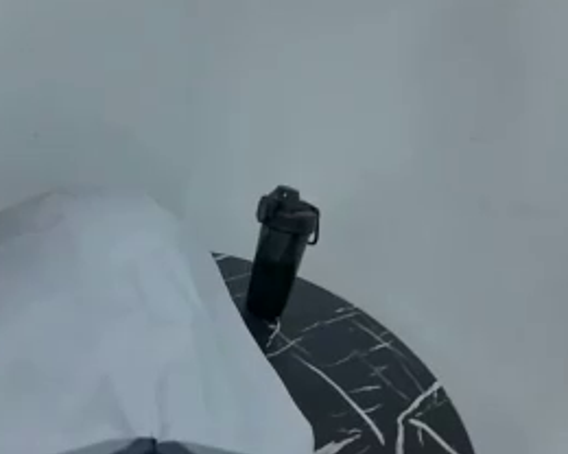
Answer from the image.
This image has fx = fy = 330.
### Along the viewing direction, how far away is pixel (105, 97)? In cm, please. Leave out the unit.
104.7

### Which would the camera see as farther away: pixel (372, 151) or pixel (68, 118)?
pixel (68, 118)

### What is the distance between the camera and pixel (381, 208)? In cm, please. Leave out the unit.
82.8

